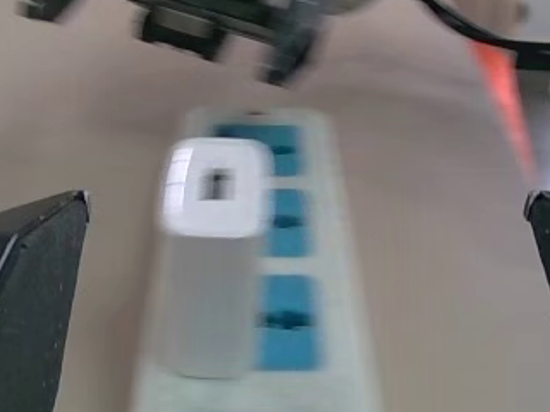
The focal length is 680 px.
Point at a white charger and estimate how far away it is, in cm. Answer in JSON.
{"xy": [215, 201], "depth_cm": 15.0}
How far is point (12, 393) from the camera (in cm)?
7.3
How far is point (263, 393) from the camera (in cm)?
15.8
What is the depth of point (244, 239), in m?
0.141
